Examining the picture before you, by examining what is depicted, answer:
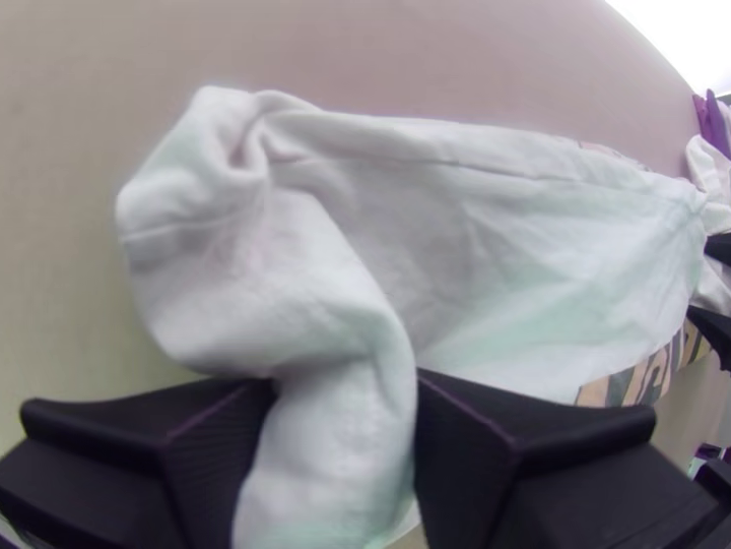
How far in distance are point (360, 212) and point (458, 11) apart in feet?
0.402

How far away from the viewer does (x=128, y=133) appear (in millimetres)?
88

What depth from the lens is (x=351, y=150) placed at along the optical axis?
0.109 m

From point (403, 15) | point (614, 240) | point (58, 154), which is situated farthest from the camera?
point (614, 240)

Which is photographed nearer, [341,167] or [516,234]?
[341,167]

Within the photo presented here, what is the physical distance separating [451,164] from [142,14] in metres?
0.133

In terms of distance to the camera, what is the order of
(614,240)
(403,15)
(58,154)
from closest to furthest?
(58,154) → (403,15) → (614,240)

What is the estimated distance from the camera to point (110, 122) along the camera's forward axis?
85 millimetres

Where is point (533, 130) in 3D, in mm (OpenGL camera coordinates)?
(84, 70, -148)

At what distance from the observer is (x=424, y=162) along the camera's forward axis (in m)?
0.116

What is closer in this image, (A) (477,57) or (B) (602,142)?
(A) (477,57)

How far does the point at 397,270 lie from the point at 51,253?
4.77 inches

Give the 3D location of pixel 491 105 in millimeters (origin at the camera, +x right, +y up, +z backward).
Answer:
(58, 76, -139)

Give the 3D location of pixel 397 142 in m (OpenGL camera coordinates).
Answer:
(0.011, 0.044, -0.112)

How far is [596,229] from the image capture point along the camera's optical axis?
0.526ft

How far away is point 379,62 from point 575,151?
4.28 inches

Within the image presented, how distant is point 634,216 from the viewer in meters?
0.171

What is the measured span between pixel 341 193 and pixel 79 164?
0.090 meters

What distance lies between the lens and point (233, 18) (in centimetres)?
9.8

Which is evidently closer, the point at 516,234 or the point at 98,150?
the point at 98,150

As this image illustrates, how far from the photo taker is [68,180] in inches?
3.17

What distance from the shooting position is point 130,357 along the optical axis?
0.090 meters

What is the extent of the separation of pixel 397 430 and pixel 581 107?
0.207 m
